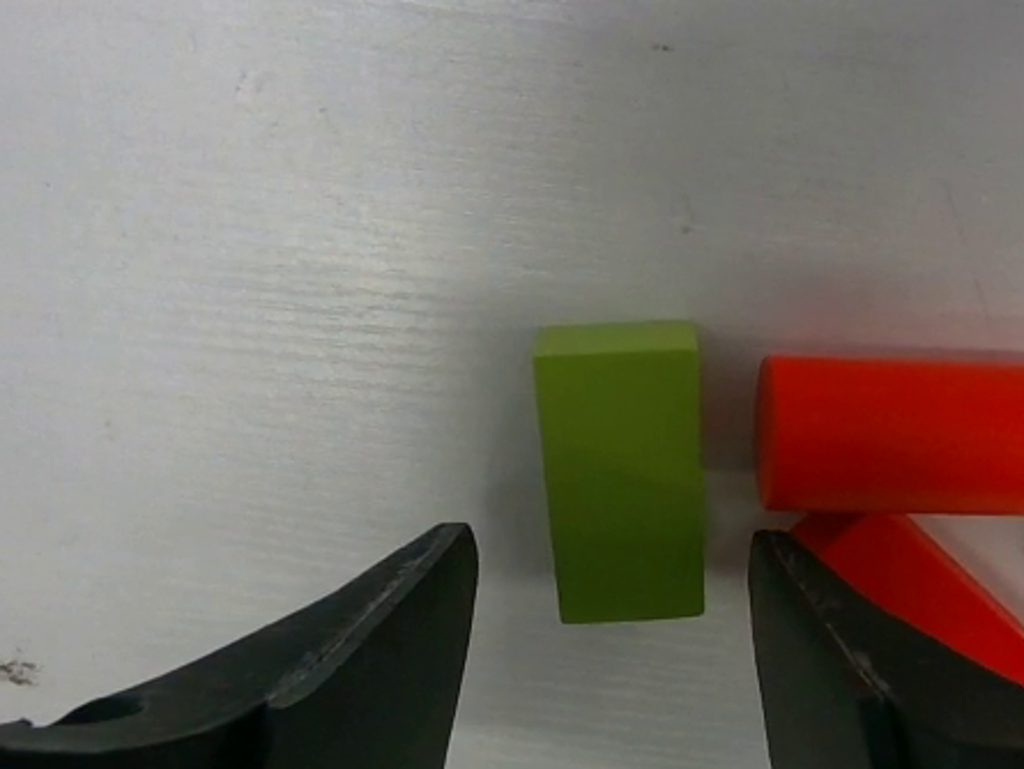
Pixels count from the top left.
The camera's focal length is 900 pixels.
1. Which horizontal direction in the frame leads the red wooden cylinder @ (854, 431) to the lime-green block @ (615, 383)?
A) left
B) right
A
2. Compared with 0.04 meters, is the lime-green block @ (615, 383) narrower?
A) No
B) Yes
B
